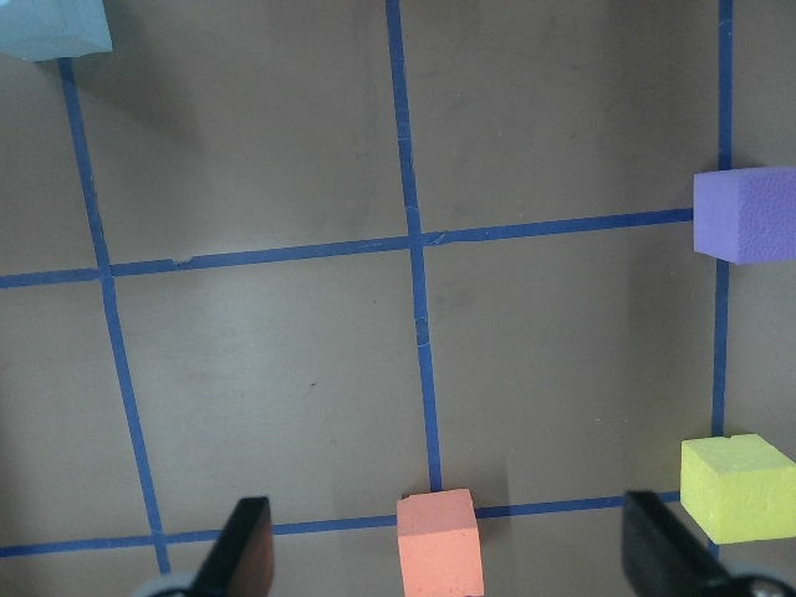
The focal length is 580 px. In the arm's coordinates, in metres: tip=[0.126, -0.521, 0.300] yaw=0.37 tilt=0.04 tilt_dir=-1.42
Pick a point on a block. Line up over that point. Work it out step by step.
Block: pixel (736, 479)
Spot straight below the gripper: (419, 314)
Offset right in the image ~ 0.230 m
Offset up in the image ~ -0.117 m
Image right, in the arm's axes = (cos(yaw), sin(yaw)) = (cos(0.37), sin(0.37)) = (0.932, 0.362)
Image up, in the arm's axes = (-sin(yaw), cos(yaw)) = (-0.362, 0.932)
Move = offset right * image right + offset up * image up = 0.230 * (0.932, 0.362) + (-0.117) * (-0.362, 0.932) = (0.257, -0.026) m
New position = tip + move = (0.126, -0.521) + (0.257, -0.026) = (0.383, -0.547) m
Distance to move = sqrt(0.257**2 + (-0.026)**2) = 0.258 m
Lined up already (within 0.02 m)? 0.258 >= 0.02, so no
